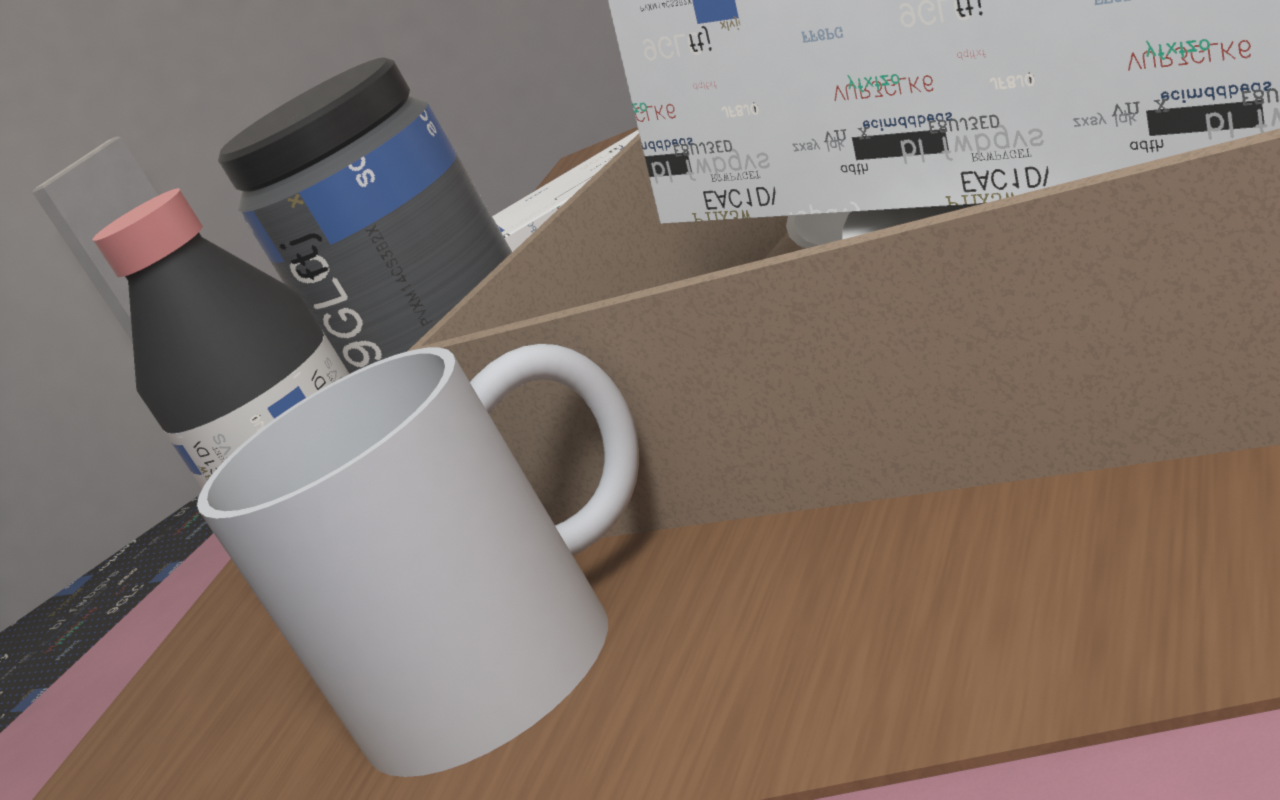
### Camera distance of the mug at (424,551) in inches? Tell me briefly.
Around 17.6 inches.

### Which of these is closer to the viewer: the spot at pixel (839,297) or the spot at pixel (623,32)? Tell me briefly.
The spot at pixel (839,297) is in front.

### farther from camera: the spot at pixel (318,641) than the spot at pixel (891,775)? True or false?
True

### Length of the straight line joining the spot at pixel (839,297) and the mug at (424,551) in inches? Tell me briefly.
Approximately 4.9 inches.

